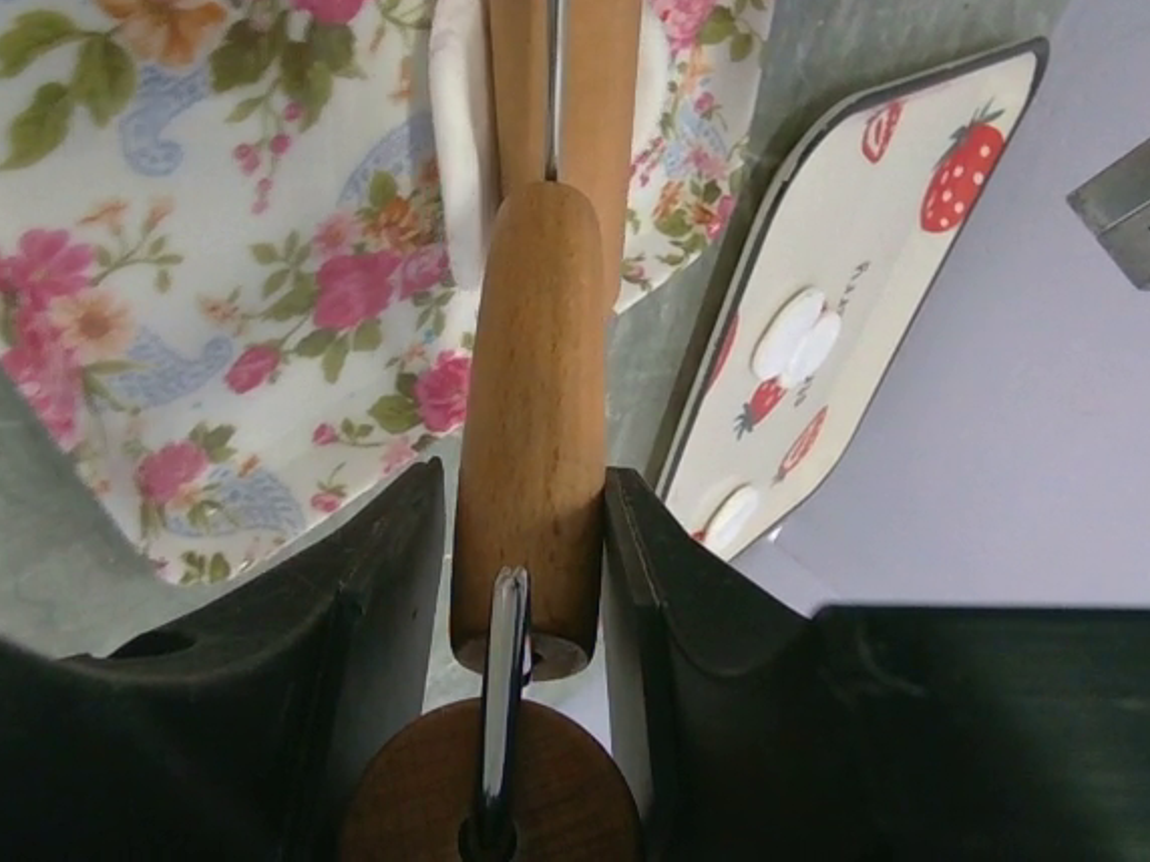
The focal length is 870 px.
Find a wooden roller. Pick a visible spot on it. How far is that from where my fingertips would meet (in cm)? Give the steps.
Where the fingertips would meet: pixel (520, 485), depth ≈ 14.9 cm
Wooden roller: pixel (529, 489), depth ≈ 12.8 cm
Ahead = object depth - fingertip depth = 12.8 - 14.9 = -2.1 cm
Right of the fingertips ≈ 0.2 cm
Down from the fingertips ≈ -0.2 cm
Distance = √(ahead² + right² + down²) = √((-2.1)² + 0.2² + (-0.2)²) = 2.1 cm
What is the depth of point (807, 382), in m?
0.54
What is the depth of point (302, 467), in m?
0.24
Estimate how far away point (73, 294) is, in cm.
16.4
